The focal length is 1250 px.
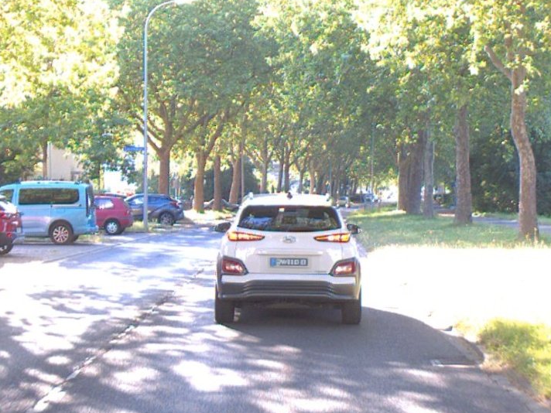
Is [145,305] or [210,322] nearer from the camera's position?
[210,322]

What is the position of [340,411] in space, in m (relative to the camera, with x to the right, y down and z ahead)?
(0.47, 1.41, 9.00)

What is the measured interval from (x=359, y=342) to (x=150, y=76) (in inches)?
2003

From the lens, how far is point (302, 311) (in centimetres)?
1530

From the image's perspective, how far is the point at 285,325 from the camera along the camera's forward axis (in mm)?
15345

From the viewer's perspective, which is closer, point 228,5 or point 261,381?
point 261,381

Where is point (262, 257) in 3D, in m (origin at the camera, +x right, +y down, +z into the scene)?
(-0.15, 0.56, 14.49)

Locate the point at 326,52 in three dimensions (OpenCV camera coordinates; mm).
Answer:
(1923, -5572, 47542)

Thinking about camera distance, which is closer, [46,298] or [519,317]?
[519,317]

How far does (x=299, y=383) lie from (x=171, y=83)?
5374cm

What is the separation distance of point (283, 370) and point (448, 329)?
4.33 meters

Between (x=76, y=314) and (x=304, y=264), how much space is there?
3801 mm

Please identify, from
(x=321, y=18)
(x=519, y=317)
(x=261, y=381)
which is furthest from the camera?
(x=321, y=18)

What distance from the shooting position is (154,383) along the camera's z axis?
10434mm

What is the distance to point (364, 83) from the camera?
165ft

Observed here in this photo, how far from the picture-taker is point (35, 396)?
9863mm

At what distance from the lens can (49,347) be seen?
13.0 meters

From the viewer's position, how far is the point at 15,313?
1665 cm

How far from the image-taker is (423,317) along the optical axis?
16564mm

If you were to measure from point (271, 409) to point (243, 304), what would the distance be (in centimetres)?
558

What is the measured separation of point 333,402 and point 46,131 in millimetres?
30286

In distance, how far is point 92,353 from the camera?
1255 centimetres

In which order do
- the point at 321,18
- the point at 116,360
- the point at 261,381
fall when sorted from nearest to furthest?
1. the point at 261,381
2. the point at 116,360
3. the point at 321,18
